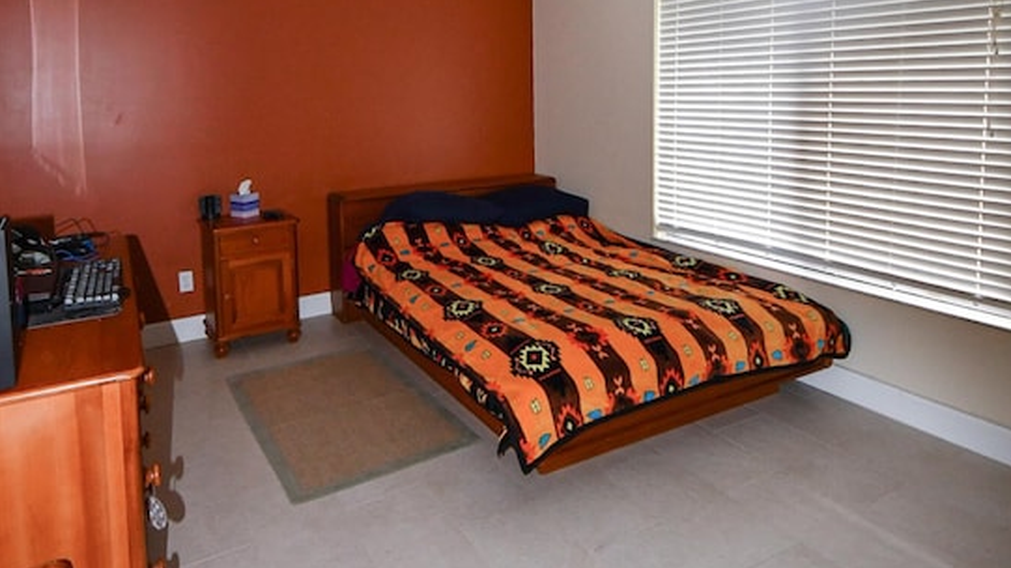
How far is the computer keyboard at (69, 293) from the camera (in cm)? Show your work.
Edge pixels: (26, 305), (125, 289)
Actual size ≈ 26.1 cm
Apparent size = √((125 − 26)² + (305 − 289)²) = 100 px
Focal length ≈ 750 px
Depth = focal length × actual size / apparent size = 750 × 26.1 / 100 = 195.8 cm
